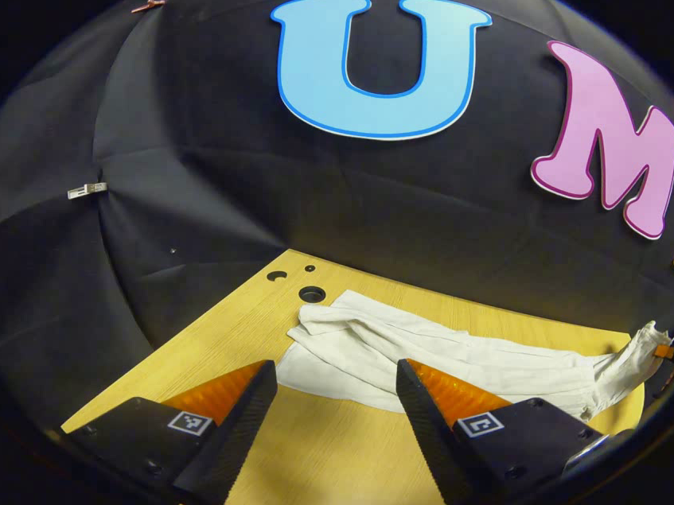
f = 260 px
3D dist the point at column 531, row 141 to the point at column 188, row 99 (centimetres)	61.8
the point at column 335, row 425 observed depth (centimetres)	25.7
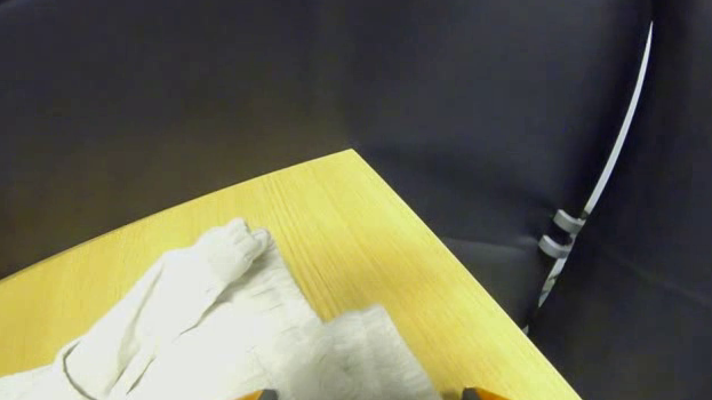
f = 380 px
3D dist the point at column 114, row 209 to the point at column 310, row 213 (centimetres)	16.2
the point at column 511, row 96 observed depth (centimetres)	27.8
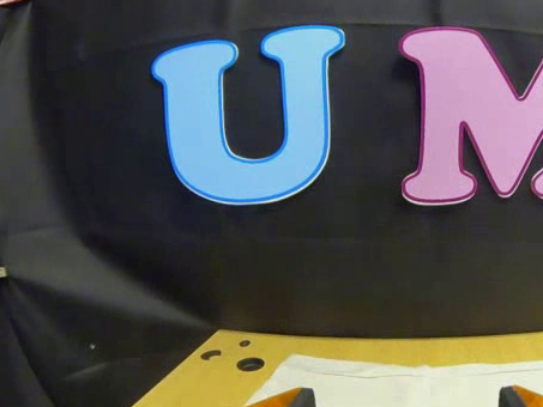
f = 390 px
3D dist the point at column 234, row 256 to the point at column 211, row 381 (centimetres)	25.4
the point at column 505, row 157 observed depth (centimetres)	45.8
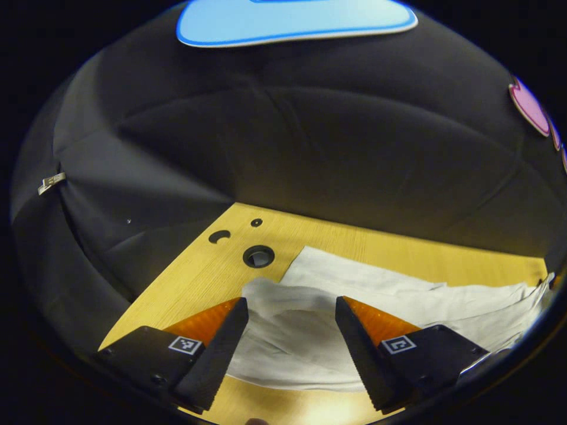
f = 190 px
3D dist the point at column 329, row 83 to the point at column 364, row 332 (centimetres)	22.5
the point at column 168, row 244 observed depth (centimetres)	43.8
